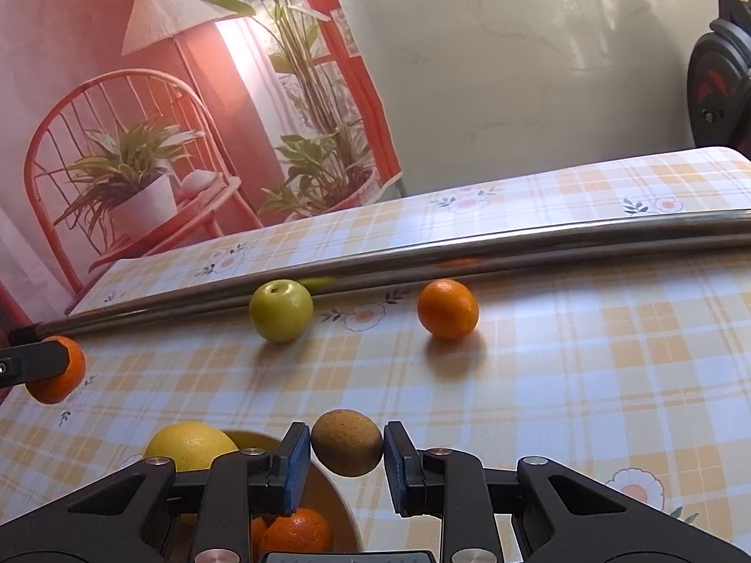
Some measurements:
With respect to the green apple at (280, 304), the long metal tube at (696, 231) is positioned to the right in the frame.
Carrying the green apple at (280, 304) to the tangerine at (449, 313) means a horizontal move to the right in the frame.
